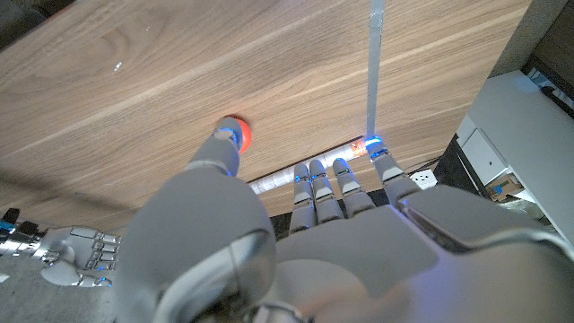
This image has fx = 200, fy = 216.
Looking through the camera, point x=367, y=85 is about 365 mm away.
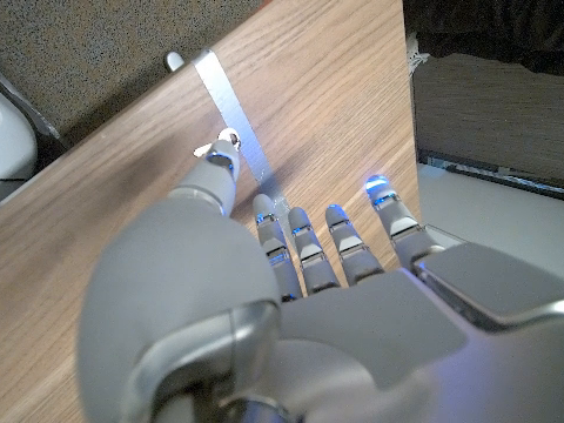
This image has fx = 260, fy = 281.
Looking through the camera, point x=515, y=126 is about 1368 mm away.
